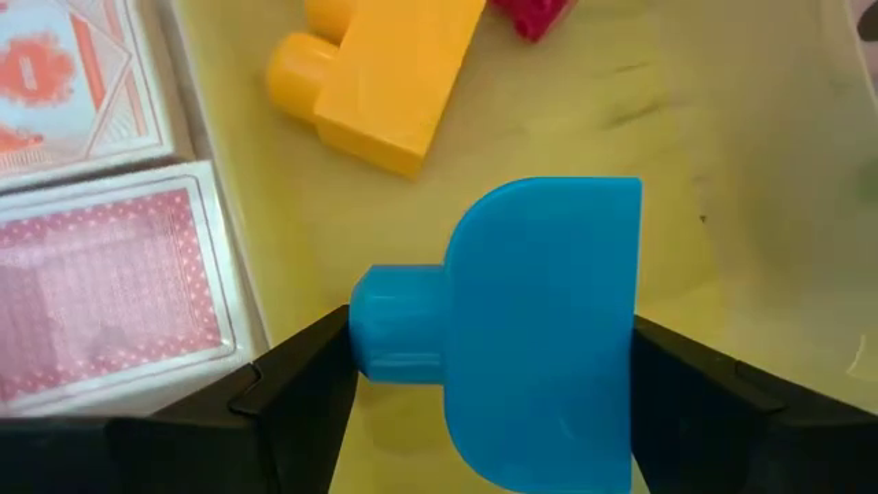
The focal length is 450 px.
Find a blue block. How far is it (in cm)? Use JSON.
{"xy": [541, 330], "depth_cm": 8.6}
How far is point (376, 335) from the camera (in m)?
0.09
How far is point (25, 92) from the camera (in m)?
0.13
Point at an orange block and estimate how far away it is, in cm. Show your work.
Location: (377, 69)
Edges: (301, 32), (450, 91)
Apparent span = √((450 - 301)² + (91 - 32)²) = 160 px
True span ≈ 5.3 cm
Depth = focal length × true span / apparent span = 450 × 5.3 / 160 = 14.9 cm
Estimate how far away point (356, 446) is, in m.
0.16
